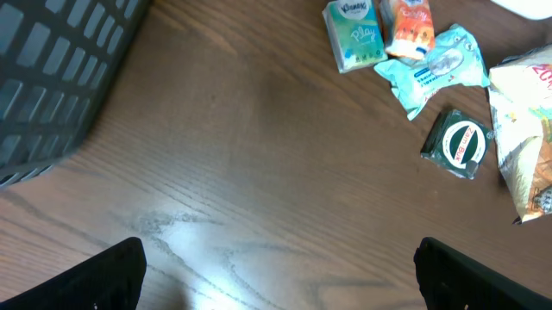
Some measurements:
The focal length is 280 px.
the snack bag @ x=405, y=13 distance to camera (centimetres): 29.0
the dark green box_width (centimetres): 6.7
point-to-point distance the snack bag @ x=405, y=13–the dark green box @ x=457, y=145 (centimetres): 16.0
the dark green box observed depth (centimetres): 32.4
